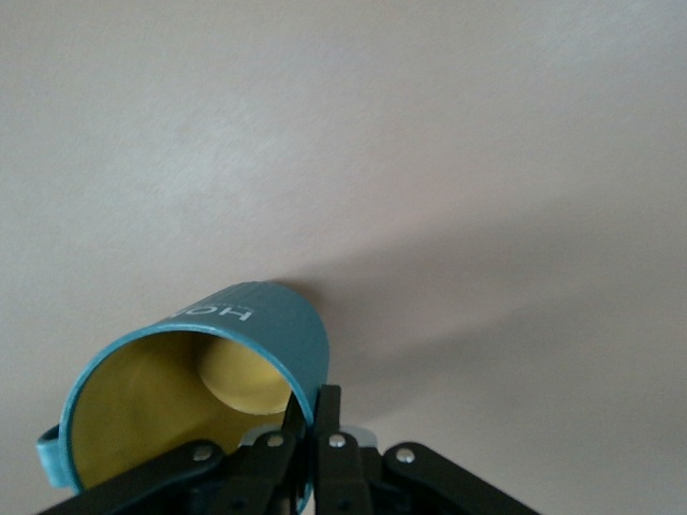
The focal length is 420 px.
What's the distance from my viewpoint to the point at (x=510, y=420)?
About 24.6 cm
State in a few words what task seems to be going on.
Gripping or picking up a mug
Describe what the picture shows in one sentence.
A black gripper is at the rim of a blue mug with a yellow interior and white lettering, lying on its side on a plain pale surface.
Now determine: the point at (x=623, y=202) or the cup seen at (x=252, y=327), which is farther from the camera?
The point at (x=623, y=202)
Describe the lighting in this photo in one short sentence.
The lighting is soft and somewhat dim, with shadows stretching to the right.
